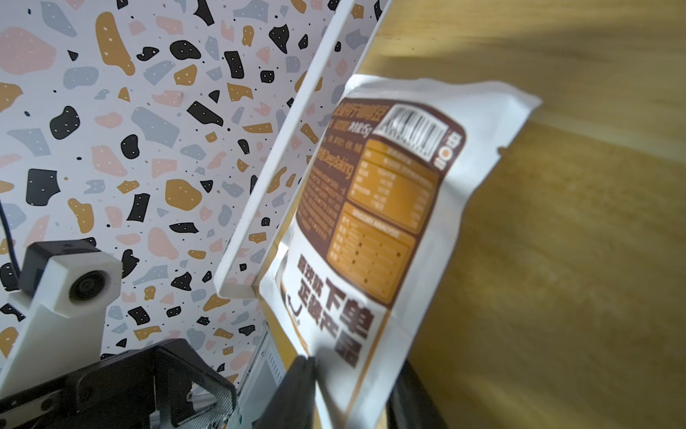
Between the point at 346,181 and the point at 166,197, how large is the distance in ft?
1.83

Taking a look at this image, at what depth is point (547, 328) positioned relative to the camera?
7.1 centimetres

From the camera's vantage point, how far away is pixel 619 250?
0.210 ft

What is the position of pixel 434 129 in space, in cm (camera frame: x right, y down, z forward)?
(2.5, -2.2, 7.8)

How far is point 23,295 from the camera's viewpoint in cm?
16.8

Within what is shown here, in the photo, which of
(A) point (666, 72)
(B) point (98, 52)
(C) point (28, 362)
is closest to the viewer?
(A) point (666, 72)

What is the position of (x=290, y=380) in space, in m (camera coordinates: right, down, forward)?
(-0.014, 0.043, 0.081)

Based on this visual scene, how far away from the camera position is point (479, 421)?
7.9 centimetres

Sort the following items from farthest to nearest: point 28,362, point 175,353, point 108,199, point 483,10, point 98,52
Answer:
point 108,199
point 98,52
point 175,353
point 28,362
point 483,10

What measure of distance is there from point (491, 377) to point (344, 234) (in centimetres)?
5.5

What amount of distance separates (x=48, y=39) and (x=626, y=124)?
603 millimetres

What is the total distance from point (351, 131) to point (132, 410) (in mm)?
233

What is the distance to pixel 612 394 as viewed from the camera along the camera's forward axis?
0.199 ft

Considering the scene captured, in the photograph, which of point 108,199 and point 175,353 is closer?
point 175,353

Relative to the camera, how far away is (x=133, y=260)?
55.8 centimetres

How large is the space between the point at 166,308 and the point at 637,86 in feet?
2.47

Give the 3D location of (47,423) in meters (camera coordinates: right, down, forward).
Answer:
(-0.164, 0.108, 0.168)

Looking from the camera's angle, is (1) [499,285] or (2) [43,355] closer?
(1) [499,285]

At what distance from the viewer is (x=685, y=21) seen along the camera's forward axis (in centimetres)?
6.3

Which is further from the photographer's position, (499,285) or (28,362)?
(28,362)

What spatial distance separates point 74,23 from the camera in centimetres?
39.6

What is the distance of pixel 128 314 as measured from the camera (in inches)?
23.47
